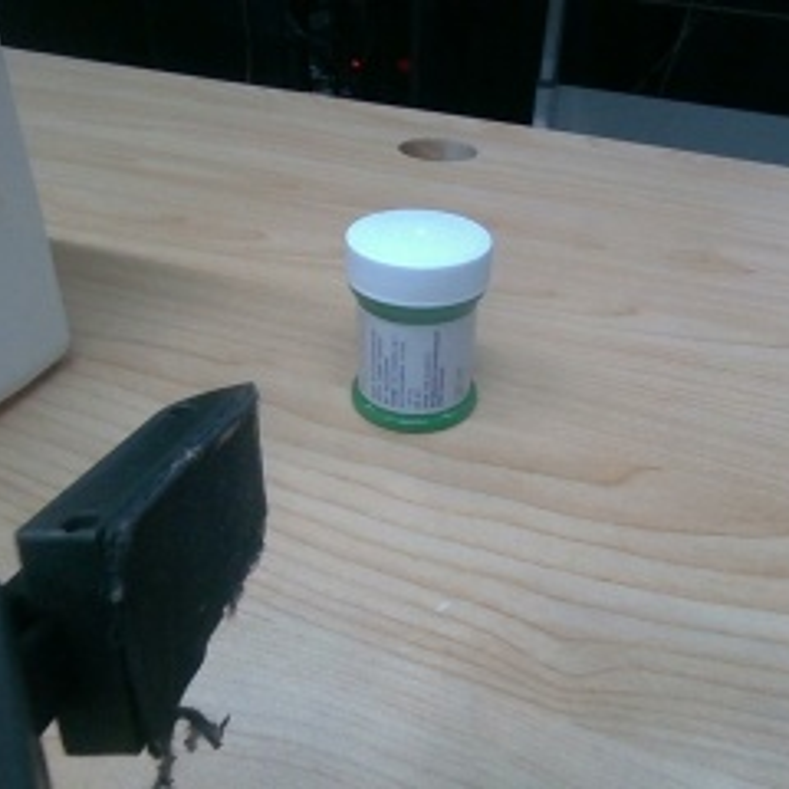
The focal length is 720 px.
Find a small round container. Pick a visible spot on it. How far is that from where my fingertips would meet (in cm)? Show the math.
Where the fingertips would meet: at (528, 435), depth ≈ 11.2 cm
Small round container: at (419, 251), depth ≈ 19.4 cm
Ahead = object depth - fingertip depth = 19.4 - 11.2 = 8.2 cm
Right of the fingertips ≈ -2.3 cm
Down from the fingertips ≈ -4.5 cm
Distance = √(ahead² + right² + down²) = √(8.2² + (-2.3)² + (-4.5)²) = 9.6 cm
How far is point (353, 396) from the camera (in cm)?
22.5
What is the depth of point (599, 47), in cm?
122.0
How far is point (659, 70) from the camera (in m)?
1.223
